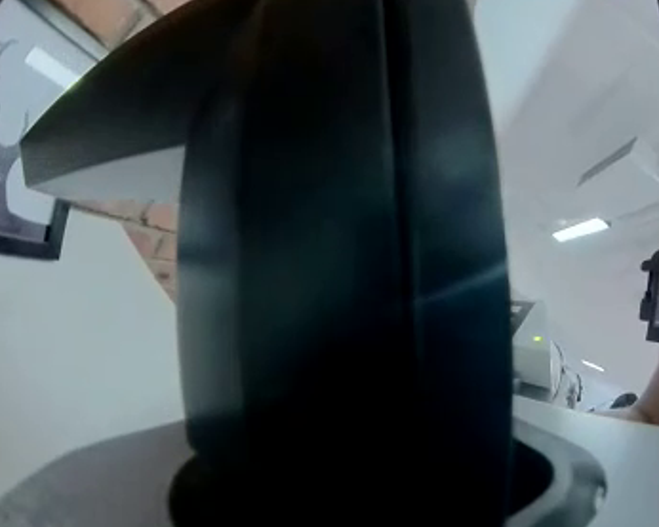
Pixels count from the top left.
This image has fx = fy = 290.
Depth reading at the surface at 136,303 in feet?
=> Approximately 1.0 feet.
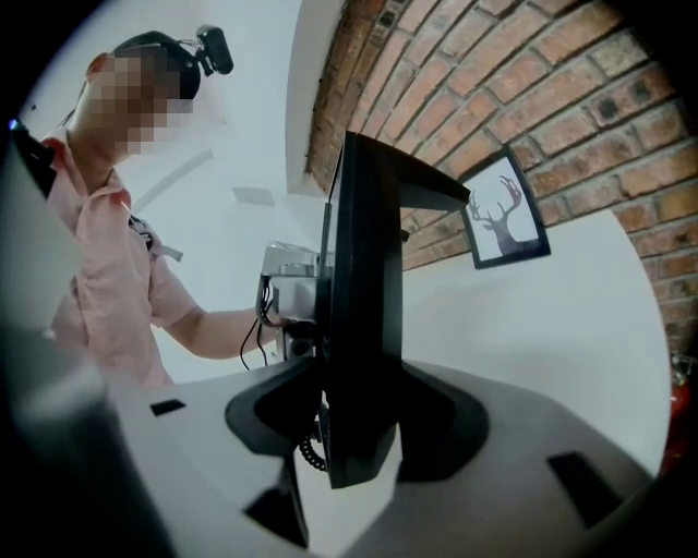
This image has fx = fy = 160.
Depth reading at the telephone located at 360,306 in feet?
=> Approximately 0.3 feet.
